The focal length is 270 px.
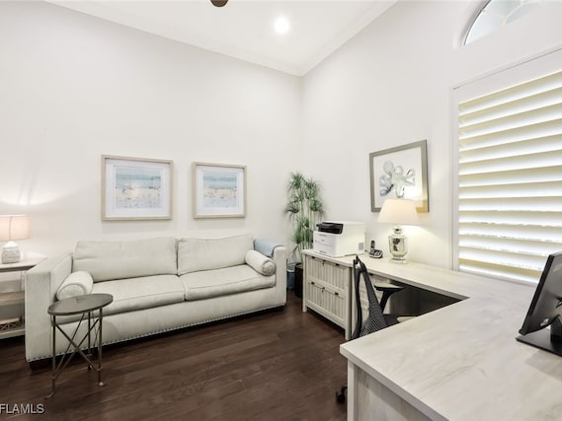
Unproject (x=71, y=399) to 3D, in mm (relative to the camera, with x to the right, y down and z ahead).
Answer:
(-1367, 1242, 1828)

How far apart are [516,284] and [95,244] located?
378 cm

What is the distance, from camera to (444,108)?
230 centimetres

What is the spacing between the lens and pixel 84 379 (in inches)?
80.2

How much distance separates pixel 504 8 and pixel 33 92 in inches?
171

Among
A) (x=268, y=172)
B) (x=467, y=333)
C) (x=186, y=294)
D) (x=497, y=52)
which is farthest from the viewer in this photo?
(x=268, y=172)

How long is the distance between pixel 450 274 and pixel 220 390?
6.32 ft

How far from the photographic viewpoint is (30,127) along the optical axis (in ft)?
9.43

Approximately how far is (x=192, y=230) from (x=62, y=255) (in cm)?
132

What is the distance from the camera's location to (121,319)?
2.42 m

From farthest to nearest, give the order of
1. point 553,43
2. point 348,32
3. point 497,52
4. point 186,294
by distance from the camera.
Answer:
point 348,32, point 186,294, point 497,52, point 553,43

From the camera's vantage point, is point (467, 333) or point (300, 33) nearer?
point (467, 333)

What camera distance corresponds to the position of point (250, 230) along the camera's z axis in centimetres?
399

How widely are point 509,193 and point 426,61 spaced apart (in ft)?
4.73

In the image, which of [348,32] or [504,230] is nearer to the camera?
[504,230]

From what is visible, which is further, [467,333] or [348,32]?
[348,32]

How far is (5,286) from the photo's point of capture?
110 inches

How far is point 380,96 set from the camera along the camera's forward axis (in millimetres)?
2934

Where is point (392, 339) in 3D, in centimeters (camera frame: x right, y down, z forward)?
(44, 51, 104)

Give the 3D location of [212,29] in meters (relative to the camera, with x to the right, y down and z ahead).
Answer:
(-0.84, -2.27, 3.40)

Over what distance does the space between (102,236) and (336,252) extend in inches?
104

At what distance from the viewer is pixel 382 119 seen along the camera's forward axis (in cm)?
291

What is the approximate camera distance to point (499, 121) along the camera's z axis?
190cm
